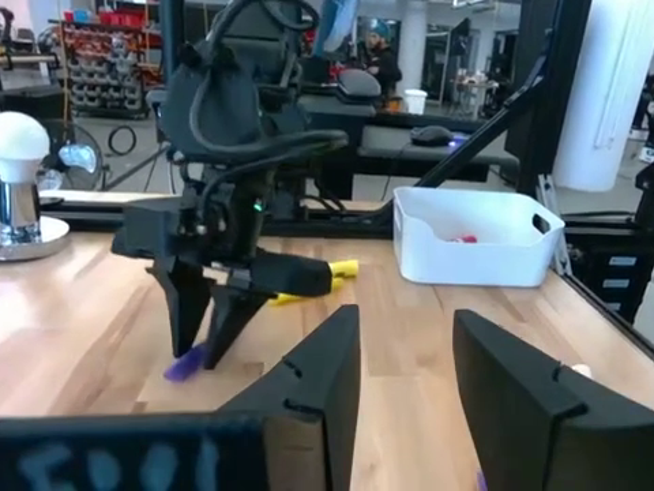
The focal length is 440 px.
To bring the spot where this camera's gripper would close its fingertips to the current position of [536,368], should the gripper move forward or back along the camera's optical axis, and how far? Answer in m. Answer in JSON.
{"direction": "back", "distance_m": 0.038}

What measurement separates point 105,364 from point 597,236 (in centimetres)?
65.3

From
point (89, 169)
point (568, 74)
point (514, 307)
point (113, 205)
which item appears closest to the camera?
point (514, 307)

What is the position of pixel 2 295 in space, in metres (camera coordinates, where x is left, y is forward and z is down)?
(0.311, 0.456, 0.048)

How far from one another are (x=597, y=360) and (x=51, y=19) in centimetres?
518.8

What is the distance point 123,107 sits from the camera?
4766mm

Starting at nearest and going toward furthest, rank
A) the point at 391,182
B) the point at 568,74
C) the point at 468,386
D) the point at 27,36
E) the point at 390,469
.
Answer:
the point at 468,386 → the point at 390,469 → the point at 568,74 → the point at 391,182 → the point at 27,36

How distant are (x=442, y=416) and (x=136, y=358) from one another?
0.25 meters

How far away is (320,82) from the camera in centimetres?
94.0

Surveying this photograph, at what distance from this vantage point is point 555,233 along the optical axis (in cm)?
48.0

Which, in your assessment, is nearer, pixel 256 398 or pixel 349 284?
pixel 256 398

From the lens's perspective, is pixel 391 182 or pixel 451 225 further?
pixel 391 182

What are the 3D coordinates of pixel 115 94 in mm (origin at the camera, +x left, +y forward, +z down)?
(2129, 4701, -1527)

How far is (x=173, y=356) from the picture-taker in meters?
0.37

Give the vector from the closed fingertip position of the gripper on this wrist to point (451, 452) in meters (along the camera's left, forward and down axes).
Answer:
(-0.062, 0.179, 0.118)

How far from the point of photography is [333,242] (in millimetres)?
609

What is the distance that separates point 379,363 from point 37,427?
1.158ft

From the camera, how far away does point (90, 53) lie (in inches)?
178.08

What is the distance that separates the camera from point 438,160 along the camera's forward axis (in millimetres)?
899

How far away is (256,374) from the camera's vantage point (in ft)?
1.18

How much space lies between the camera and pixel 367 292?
1.586ft

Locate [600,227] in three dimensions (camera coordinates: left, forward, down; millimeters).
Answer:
(-434, 657, -29)

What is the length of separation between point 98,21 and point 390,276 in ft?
16.57

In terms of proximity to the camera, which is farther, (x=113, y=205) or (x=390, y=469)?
(x=113, y=205)

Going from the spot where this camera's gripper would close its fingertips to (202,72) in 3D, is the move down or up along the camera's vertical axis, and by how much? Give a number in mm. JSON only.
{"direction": "up", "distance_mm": 129}

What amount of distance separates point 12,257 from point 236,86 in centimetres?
38.1

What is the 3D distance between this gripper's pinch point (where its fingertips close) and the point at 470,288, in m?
0.42
